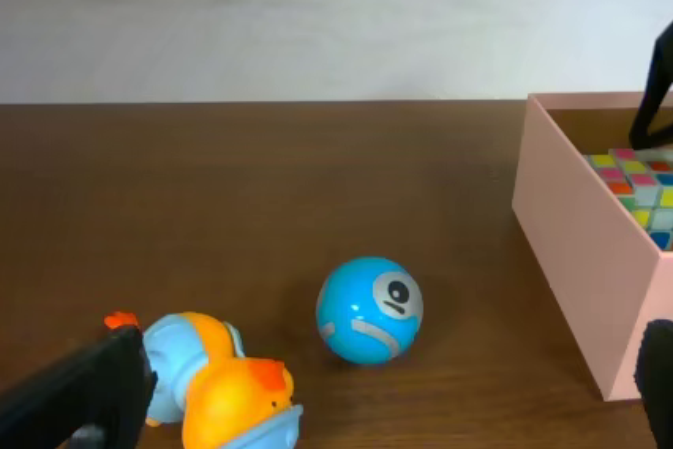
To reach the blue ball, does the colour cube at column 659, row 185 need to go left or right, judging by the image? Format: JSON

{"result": "left"}

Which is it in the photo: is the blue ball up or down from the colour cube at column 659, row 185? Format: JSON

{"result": "down"}

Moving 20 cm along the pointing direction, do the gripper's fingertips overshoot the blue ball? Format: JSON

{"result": true}

